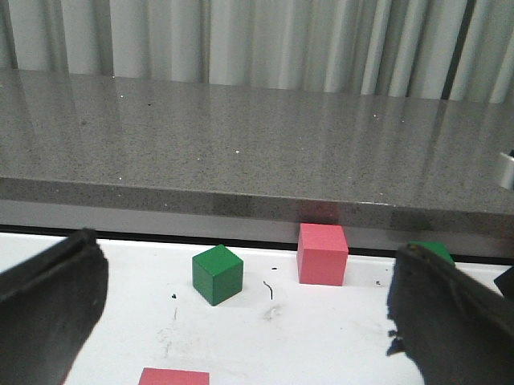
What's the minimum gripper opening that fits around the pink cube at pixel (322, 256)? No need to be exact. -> approx. 68 mm
